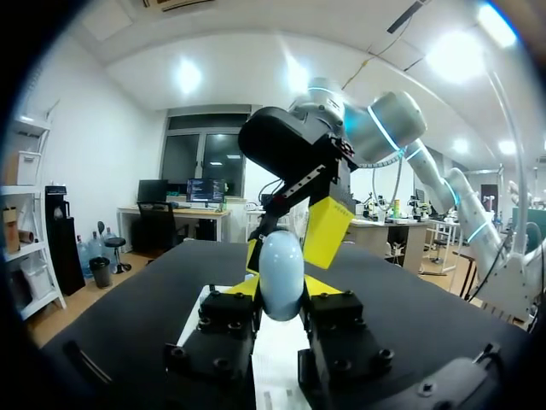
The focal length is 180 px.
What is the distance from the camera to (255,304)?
0.082 metres

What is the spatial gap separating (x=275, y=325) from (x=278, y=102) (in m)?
2.973

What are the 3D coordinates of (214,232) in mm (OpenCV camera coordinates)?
(-809, 291, 2069)

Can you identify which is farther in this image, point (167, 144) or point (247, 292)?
point (167, 144)

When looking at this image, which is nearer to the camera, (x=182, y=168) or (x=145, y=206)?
(x=145, y=206)

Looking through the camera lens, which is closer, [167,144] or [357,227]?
[357,227]

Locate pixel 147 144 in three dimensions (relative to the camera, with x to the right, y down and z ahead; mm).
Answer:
(-2259, -1079, 2265)

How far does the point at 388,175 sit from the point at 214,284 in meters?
3.340

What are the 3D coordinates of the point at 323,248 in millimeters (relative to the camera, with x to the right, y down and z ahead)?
(26, 24, 105)

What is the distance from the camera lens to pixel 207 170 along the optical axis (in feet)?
9.065

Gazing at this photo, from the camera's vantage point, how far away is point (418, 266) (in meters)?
1.588

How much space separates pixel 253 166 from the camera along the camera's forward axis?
2.726 metres

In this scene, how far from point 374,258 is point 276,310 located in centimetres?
52.9

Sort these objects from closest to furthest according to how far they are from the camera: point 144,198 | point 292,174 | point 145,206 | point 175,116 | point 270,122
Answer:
1. point 270,122
2. point 292,174
3. point 145,206
4. point 144,198
5. point 175,116

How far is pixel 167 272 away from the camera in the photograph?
13.03 inches

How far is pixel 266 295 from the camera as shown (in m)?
0.092

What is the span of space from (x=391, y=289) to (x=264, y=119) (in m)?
0.377

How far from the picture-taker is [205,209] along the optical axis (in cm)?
208.5

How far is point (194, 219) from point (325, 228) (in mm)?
2202

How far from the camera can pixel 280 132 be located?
166 mm

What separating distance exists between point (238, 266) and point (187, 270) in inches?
5.11

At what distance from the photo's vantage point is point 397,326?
0.175 metres

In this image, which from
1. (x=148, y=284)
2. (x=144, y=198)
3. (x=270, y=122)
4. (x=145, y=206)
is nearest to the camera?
(x=270, y=122)
